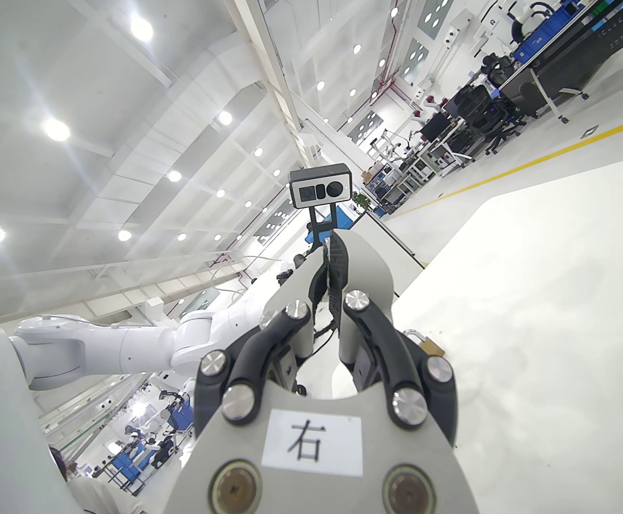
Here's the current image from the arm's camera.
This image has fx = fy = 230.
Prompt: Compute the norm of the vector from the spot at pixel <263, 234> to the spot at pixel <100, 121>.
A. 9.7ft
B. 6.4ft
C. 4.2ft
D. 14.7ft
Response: D. 14.7ft

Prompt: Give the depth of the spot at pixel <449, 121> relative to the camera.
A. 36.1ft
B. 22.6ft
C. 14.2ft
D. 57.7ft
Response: C. 14.2ft

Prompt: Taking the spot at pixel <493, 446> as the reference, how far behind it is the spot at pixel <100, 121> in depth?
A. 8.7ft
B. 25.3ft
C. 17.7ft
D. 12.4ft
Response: A. 8.7ft

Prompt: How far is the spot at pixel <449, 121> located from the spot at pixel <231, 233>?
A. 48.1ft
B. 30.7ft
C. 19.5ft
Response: C. 19.5ft

